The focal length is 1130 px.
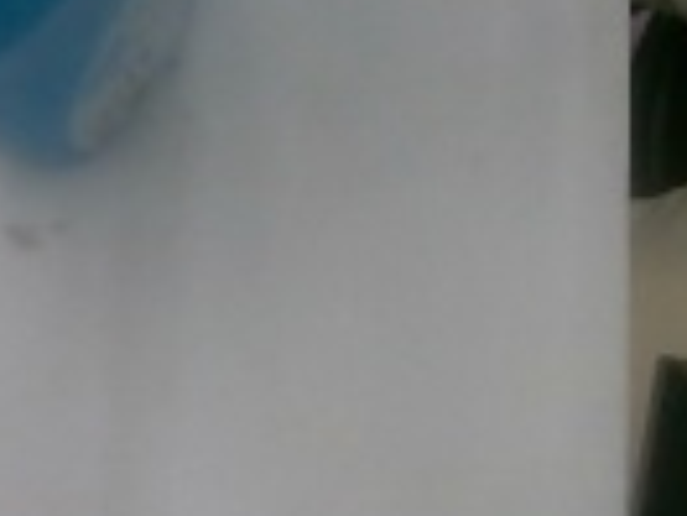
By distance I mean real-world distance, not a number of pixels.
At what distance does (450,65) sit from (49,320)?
0.127 meters

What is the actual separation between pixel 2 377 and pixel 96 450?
0.107ft

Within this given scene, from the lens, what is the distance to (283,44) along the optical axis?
31.1 centimetres

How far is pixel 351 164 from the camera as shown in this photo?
1.027ft

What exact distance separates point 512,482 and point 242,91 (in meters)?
0.129

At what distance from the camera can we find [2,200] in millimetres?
299

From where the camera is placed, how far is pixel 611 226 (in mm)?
323

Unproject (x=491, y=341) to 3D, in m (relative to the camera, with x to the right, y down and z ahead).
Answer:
(0.039, 0.023, 0.318)

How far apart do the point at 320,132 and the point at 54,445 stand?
111 mm

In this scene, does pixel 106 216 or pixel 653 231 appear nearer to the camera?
pixel 106 216

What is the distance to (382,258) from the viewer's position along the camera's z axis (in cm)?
31.4

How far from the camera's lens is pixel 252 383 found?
0.309 m

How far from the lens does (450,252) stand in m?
0.317

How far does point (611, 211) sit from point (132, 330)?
0.433 ft

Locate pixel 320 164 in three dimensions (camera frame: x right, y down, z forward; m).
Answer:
(-0.008, -0.025, 0.312)

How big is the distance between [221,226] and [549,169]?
0.290 ft

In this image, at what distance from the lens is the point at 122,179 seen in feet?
0.998

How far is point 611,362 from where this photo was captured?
12.71 inches

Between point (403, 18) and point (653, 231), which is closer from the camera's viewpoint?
point (403, 18)

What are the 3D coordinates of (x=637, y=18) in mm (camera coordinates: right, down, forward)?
(128, -105, 555)
